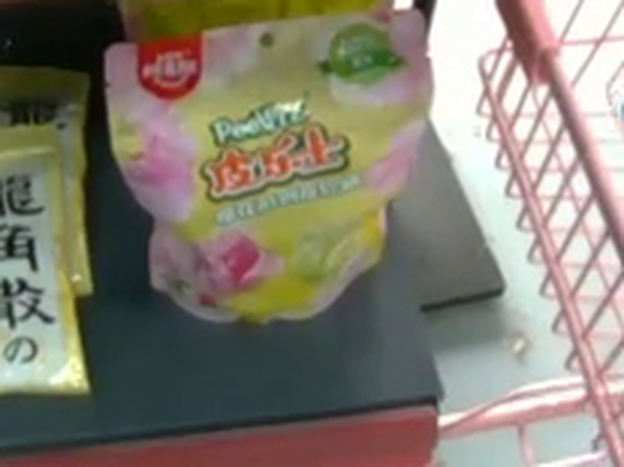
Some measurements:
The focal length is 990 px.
Based on this photo, what's the distance between pixel (191, 185) and pixel (399, 254)? Give it in centimeters. Leave out the unit.
19.4

Can you tell how far pixel (360, 221) is from the camera? Give it in centimeters. Leave out the unit.
59.8

From where this photo was taken, how far away is pixel (197, 363)? Give it in centimeters. Leave out the unit.
61.7

Pixel (459, 314) closer than 50 cm to the lens?
No.

